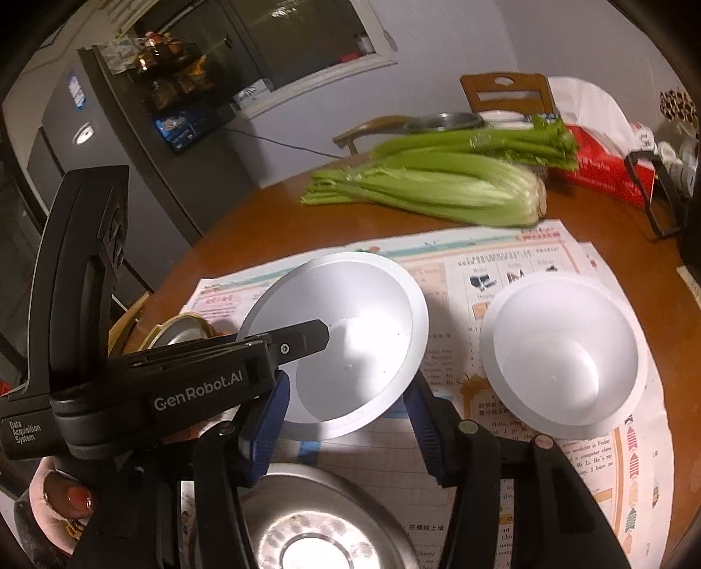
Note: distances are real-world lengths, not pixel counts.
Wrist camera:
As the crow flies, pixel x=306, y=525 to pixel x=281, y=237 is 399 millimetres.
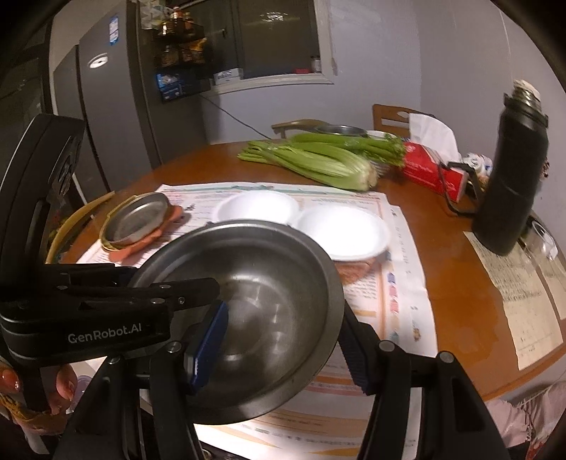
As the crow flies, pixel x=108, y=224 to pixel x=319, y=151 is 455 millimetres.
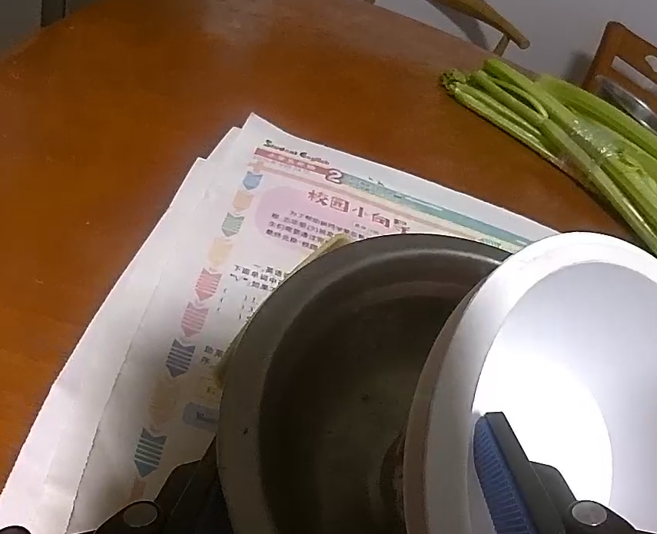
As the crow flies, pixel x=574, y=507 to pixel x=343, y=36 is 491 millimetres.
